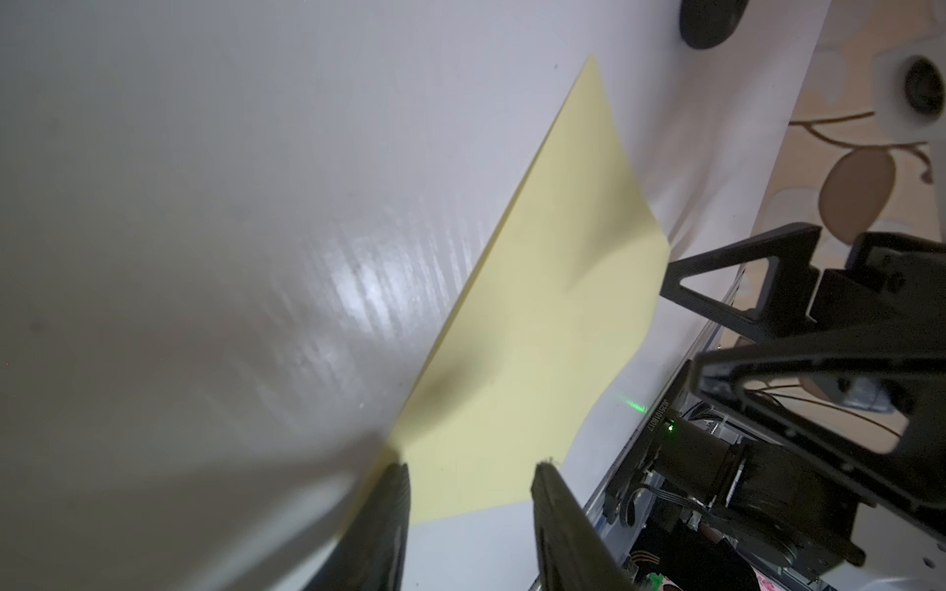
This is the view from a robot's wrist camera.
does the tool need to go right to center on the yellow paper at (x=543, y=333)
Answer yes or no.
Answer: Yes.
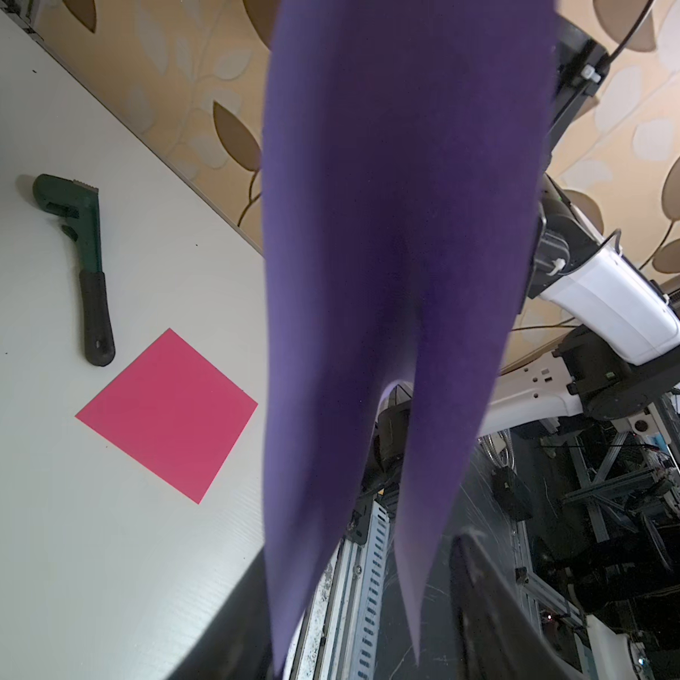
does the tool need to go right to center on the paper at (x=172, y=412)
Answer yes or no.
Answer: No.
